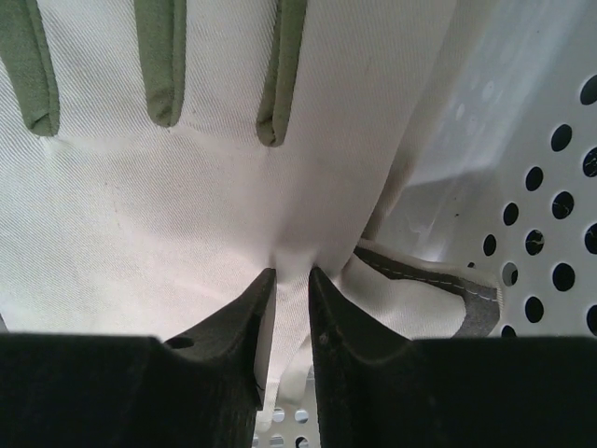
The real-world distance between pixel 177,369 and pixel 346,172 is approximately 9.6 cm.
The scene depth at pixel 177,369 is 3.5 cm.
Pixel 323,275 appears at a camera distance of 13.1 cm.
The distance from the camera to pixel 267,178 is 12.6 cm.
Of pixel 185,160 and pixel 29,84, the one in front from the camera's view is pixel 29,84.
The Euclidean distance from pixel 185,160 to pixel 267,178 measures 2.8 cm.
Pixel 478,317 sits 12.7 cm from the camera.
From the lens, pixel 346,172 is about 12.1 cm away.
